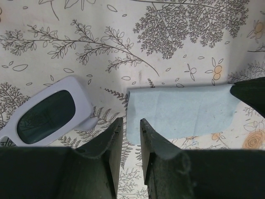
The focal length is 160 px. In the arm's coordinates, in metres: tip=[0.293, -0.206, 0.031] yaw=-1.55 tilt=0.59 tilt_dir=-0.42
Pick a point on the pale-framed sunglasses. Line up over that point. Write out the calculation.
Pale-framed sunglasses: at (45, 111)
Where the gripper would land: (125, 113)
Offset right in the picture ≈ -0.071 m
Offset up in the picture ≈ 0.015 m
Picture right, in the arm's axes = (cos(yaw), sin(yaw)) = (cos(-1.55), sin(-1.55)) = (0.021, -1.000)
Picture up, in the arm's axes = (-sin(yaw), cos(yaw)) = (1.000, 0.021)
Move = offset right · picture right + offset up · picture up = -0.071 · (0.021, -1.000) + 0.015 · (1.000, 0.021) = (0.014, 0.071) m
Target = tip + move = (0.293, -0.206) + (0.014, 0.071) = (0.307, -0.135) m
Distance to move = √(0.014² + 0.071²) = 0.072 m
Lined up before moving (within 0.02 m)? 0.072 ≥ 0.02, so no
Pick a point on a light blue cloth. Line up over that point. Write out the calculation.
Light blue cloth: at (177, 110)
Where the gripper would land: (125, 113)
Offset right in the picture ≈ 0.061 m
Offset up in the picture ≈ -0.001 m
Picture right, in the arm's axes = (cos(yaw), sin(yaw)) = (cos(-1.55), sin(-1.55)) = (0.021, -1.000)
Picture up, in the arm's axes = (-sin(yaw), cos(yaw)) = (1.000, 0.021)
Move = offset right · picture right + offset up · picture up = 0.061 · (0.021, -1.000) + (-0.001) · (1.000, 0.021) = (0.000, -0.061) m
Target = tip + move = (0.293, -0.206) + (0.000, -0.061) = (0.293, -0.267) m
Distance to move = √(0.000² + (-0.061)²) = 0.061 m
Lined up before moving (within 0.02 m)? 0.061 ≥ 0.02, so no
